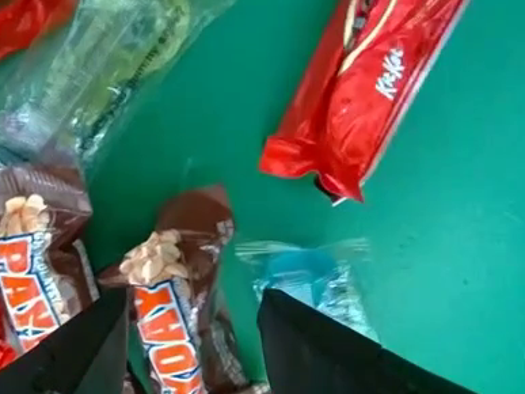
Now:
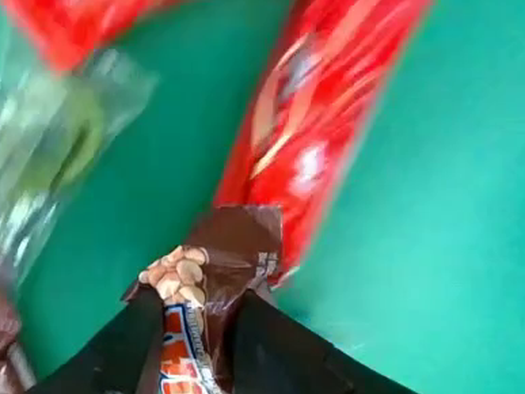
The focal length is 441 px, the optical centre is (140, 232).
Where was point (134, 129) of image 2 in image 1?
[217, 30]
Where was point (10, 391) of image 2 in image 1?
[71, 285]
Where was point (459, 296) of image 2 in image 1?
[519, 235]
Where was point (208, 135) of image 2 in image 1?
[288, 41]
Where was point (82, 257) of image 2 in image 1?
[149, 162]
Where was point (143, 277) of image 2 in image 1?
moved
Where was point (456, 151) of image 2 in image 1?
out of view
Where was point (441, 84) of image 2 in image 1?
out of view
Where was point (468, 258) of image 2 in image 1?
out of view
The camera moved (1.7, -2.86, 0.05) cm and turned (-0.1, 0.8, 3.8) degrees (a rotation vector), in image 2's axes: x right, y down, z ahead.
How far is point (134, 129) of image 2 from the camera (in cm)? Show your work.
Match in image 1: (217, 30)
Lens distortion: small
Corrected for the turn = (217, 30) rotated by (0.1, -0.8, -3.8) degrees = (197, 25)
Parallax in y = 25 - 129 = -104 px
Pixels from centre = 25 - 232 = -207 px
Depth = (focal length * move down - pixels from centre * move ahead) / parallax = (441 * (-2.86) - (-207) * 0.05) / (-104) = (-1261.26 - (-10.35)) / (-104) = -1250.91 / (-104) = 12.0 cm
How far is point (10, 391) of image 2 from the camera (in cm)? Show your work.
Match in image 1: (71, 285)
Lens distortion: small
Corrected for the turn = (71, 285) rotated by (0.1, -0.8, -3.8) degrees = (68, 289)
Parallax in y = 289 - 391 = -102 px
Pixels from centre = 289 - 232 = 57 px
Depth = (focal length * move down - pixels from centre * move ahead) / parallax = (441 * (-2.86) - 57 * 0.05) / (-102) = (-1261.26 - 2.85) / (-102) = -1264.11 / (-102) = 12.4 cm
